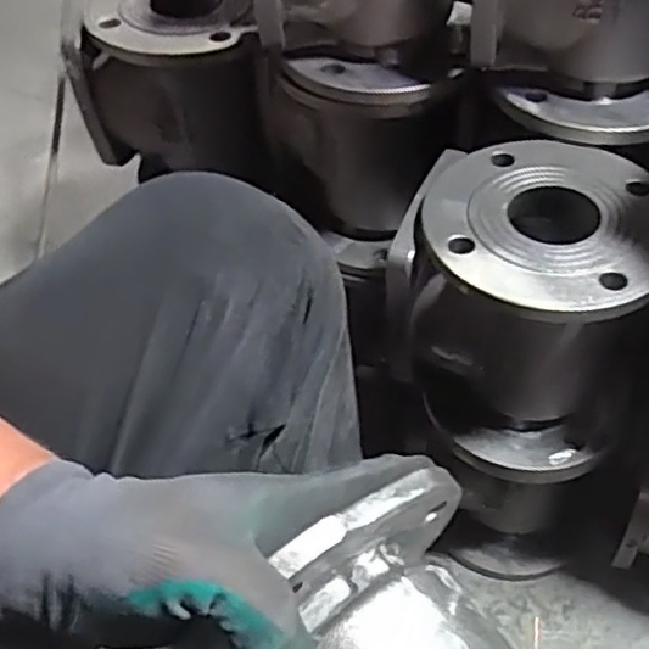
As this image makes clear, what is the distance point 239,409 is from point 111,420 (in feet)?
0.199

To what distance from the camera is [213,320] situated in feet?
1.251

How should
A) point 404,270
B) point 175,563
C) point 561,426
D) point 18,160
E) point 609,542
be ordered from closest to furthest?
point 175,563
point 404,270
point 561,426
point 609,542
point 18,160

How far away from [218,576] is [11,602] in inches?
3.70

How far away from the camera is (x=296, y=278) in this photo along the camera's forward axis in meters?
0.395

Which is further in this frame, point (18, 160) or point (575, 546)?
point (18, 160)

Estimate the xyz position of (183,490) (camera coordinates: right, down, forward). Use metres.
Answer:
(-0.055, 0.068, 0.331)

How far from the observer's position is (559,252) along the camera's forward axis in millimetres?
480

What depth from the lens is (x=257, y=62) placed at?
2.353 feet

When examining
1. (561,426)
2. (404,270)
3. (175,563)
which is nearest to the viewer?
(175,563)

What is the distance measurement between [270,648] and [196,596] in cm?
3.6

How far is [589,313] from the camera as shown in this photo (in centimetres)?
45.2

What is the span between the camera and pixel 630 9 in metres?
0.501

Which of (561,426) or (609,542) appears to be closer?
(561,426)

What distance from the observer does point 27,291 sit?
40.0 centimetres

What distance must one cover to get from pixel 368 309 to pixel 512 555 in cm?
30.6

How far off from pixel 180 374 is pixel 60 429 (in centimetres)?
6.1

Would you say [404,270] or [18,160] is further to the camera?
[18,160]

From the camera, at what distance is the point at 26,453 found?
0.350 meters

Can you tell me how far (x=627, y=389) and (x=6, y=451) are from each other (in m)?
0.469

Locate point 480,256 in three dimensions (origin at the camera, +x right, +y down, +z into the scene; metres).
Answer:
(0.101, -0.043, 0.488)

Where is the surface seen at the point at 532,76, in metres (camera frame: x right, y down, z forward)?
(0.161, -0.190, 0.583)

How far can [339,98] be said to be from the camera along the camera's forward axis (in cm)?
62.0
